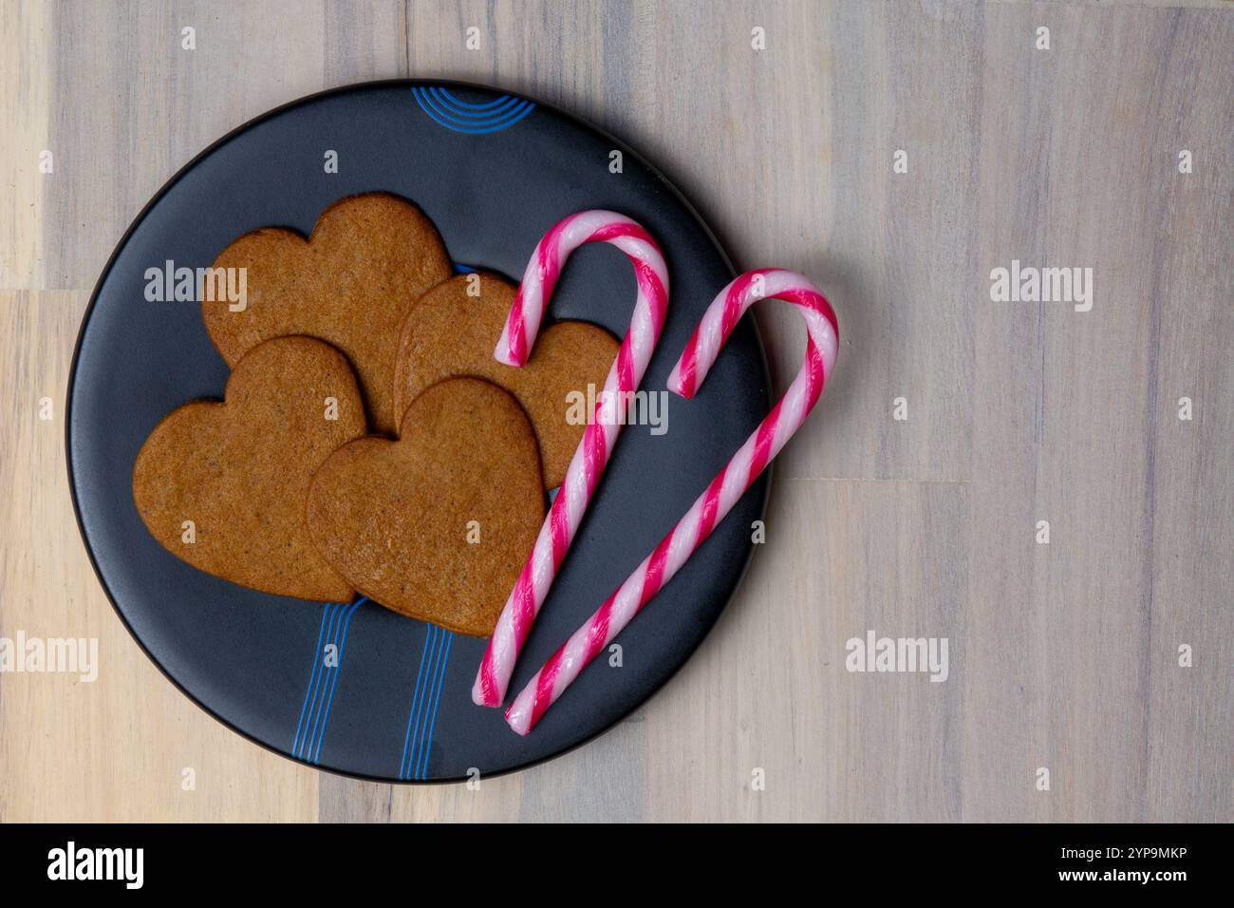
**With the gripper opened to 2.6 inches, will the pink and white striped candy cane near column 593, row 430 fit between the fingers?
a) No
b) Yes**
b) Yes

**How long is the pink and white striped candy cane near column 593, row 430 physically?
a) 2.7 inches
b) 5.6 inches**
b) 5.6 inches

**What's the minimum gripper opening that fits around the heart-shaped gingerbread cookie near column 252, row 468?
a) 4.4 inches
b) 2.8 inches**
b) 2.8 inches

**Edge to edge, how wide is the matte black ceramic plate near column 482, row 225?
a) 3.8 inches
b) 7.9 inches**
b) 7.9 inches

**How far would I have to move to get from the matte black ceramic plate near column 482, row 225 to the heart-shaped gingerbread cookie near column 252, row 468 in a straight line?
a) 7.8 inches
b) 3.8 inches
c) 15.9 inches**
b) 3.8 inches

